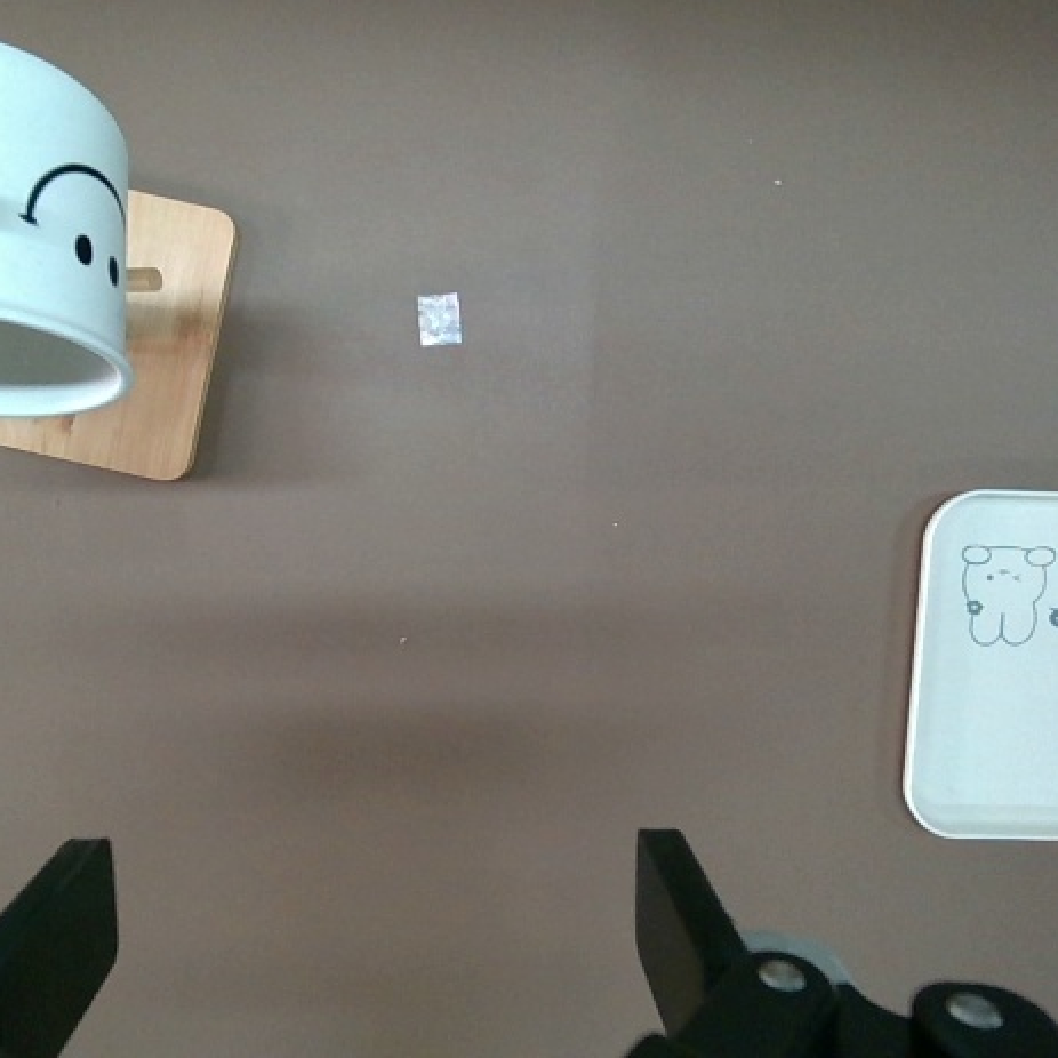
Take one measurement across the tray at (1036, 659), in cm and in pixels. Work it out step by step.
Real span ≈ 21.9 cm
Opposite edges: (1032, 837), (1039, 492)
Apparent span = √((1039 − 1032)² + (837 − 492)²) = 345 px
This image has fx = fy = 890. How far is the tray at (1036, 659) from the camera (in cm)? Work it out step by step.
Distance from the camera = focal length × real span / apparent span = 890 × 21.9 / 345 = 56.5 cm
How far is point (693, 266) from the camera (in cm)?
52.3
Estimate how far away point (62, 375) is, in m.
0.303
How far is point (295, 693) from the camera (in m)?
0.540
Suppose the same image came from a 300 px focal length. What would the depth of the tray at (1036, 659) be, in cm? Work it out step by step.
Distance from the camera = focal length × real span / apparent span = 300 × 21.9 / 345 = 19.0 cm
